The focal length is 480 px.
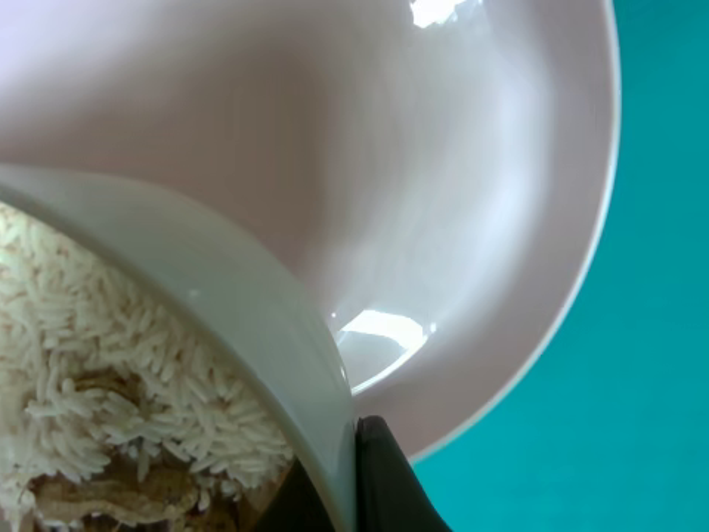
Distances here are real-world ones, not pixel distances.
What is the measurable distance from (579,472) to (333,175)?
134 mm

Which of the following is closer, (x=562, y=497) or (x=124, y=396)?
(x=124, y=396)

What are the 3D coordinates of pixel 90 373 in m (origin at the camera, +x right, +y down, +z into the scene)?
(-0.043, 0.018, 0.078)

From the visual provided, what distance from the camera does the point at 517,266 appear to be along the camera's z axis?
118 millimetres

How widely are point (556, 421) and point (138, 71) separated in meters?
0.157

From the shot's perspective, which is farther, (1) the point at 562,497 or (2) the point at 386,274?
(1) the point at 562,497

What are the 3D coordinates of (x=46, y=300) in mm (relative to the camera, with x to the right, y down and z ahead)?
(-48, 5, 73)

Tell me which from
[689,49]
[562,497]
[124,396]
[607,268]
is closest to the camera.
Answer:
[124,396]

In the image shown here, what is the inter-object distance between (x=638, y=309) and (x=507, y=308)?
46mm

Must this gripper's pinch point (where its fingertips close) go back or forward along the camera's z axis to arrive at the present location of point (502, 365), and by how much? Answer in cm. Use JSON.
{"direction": "forward", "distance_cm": 2.9}

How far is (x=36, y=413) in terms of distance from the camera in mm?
77

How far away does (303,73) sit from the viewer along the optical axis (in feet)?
0.359

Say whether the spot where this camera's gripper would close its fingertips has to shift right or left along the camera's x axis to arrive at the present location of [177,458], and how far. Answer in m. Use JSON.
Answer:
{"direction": "left", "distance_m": 0.031}

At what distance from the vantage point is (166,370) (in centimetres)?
8.0

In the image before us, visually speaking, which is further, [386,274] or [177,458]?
[386,274]

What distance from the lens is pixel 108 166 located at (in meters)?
0.118

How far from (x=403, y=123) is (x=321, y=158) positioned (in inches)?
0.85

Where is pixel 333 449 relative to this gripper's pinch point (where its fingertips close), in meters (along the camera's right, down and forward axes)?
(-0.002, -0.006, -0.022)

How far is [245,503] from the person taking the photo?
0.091 m

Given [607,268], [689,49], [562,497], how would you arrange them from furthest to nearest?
[562,497], [607,268], [689,49]

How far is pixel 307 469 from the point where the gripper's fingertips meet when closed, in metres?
0.028

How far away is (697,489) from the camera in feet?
0.552

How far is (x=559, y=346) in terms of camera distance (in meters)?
0.144

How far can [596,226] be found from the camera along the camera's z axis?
10.4 centimetres

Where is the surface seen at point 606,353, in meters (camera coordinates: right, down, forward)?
(0.076, 0.027, 0.144)

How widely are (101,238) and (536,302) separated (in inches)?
3.75

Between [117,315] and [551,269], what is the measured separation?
92 millimetres
